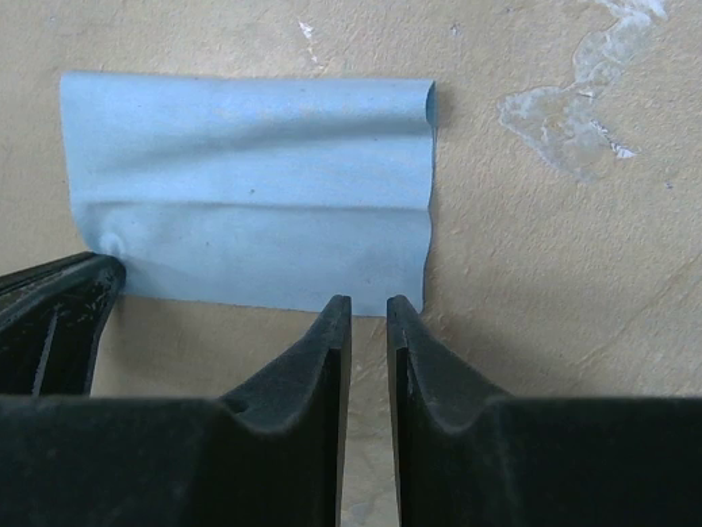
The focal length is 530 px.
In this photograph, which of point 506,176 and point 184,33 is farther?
point 184,33

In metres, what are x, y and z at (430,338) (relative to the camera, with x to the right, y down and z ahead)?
(0.016, 0.015, 0.109)

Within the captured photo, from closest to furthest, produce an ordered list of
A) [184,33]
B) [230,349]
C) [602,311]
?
[602,311] → [184,33] → [230,349]

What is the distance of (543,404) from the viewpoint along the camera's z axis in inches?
1.35

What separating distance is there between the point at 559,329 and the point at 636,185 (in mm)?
46

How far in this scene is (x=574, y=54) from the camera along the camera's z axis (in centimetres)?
13.8

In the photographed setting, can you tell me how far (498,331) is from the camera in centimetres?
16.2

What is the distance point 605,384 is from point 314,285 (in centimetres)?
9.5

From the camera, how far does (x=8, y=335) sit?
0.154 m

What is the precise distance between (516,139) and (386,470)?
119mm

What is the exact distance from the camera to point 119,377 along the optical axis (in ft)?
0.721

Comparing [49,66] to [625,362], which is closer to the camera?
[625,362]

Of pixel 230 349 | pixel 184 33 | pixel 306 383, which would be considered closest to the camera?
pixel 306 383

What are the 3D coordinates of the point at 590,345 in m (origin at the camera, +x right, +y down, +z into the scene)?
(0.070, 0.024, 0.153)

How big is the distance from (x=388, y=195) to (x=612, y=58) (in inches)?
2.83

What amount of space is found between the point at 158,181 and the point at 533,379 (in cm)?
14.4

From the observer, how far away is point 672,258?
14.0 centimetres

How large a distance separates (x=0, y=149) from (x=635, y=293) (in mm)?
237

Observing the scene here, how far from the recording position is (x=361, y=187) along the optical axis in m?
0.166

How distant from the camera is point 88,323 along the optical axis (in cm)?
18.8

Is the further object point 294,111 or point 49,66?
point 49,66

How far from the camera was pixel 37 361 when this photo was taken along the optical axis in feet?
0.543

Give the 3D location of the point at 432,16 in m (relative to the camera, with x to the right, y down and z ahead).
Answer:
(0.023, -0.070, 0.149)
